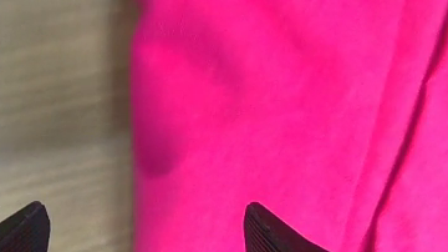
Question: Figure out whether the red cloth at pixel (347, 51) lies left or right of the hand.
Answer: right

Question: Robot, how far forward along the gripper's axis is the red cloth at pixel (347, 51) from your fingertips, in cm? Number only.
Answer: 6.1

